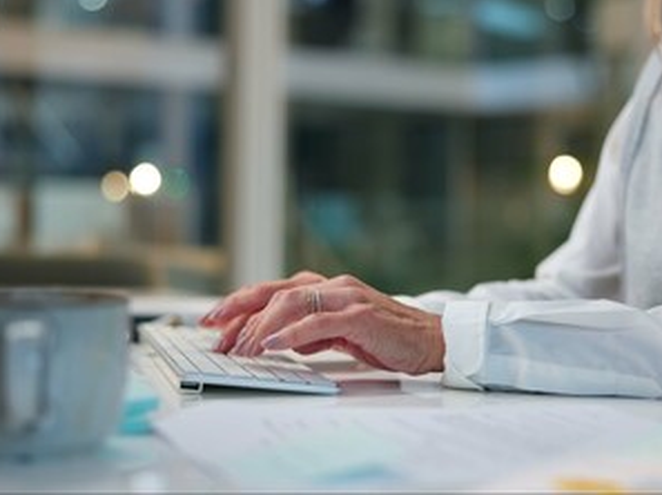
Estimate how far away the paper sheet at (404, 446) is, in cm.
66.2
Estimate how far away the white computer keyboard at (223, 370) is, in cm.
89.8
